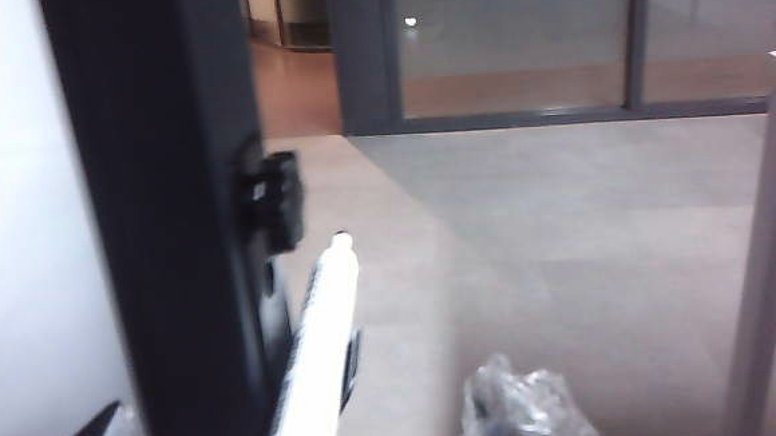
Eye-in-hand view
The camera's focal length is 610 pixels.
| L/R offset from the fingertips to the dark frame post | Left: 0.030 m. |
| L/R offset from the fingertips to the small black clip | Left: 0.011 m. |
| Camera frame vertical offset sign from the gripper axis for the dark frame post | Up. |
